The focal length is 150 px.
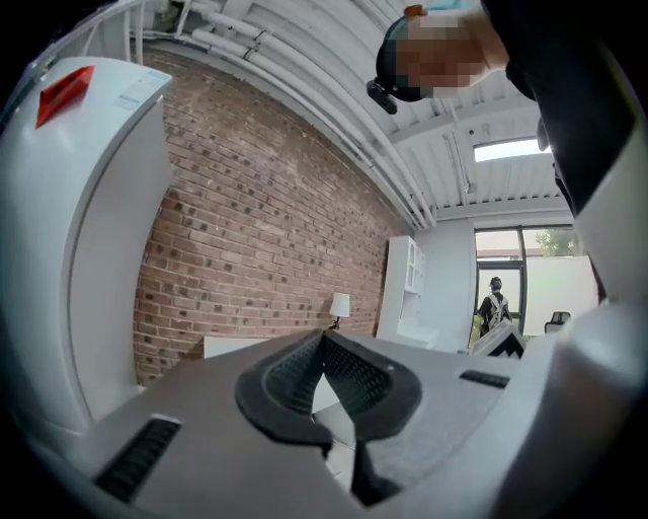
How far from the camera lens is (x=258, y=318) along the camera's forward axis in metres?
0.88

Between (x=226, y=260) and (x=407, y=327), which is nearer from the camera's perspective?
(x=226, y=260)

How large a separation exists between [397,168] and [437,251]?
1826mm

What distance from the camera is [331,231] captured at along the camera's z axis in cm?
132.3

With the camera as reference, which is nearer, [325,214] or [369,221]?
[325,214]

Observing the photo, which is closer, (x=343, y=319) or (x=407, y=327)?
(x=343, y=319)

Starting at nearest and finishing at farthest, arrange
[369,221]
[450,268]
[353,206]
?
[353,206]
[369,221]
[450,268]

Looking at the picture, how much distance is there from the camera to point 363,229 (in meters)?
1.67

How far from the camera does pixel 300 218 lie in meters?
1.11

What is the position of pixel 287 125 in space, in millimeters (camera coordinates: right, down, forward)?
(-305, -1087, 1007)

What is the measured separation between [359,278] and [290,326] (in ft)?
2.94

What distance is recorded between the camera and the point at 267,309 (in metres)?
0.93

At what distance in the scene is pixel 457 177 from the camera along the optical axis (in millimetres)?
1772

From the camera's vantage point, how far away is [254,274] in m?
0.88

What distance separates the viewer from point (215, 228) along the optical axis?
2.382ft

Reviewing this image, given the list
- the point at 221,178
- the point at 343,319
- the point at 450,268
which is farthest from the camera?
the point at 450,268

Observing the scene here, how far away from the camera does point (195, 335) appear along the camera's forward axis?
627mm

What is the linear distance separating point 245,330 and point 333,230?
103.2 cm

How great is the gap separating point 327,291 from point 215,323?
2.841 feet

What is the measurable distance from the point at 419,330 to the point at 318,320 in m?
1.54

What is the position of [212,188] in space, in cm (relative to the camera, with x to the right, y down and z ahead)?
(-63.0, -38.7, 70.1)

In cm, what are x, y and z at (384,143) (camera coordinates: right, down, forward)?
(58.4, -110.0, 122.0)

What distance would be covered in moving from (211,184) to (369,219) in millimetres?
1581
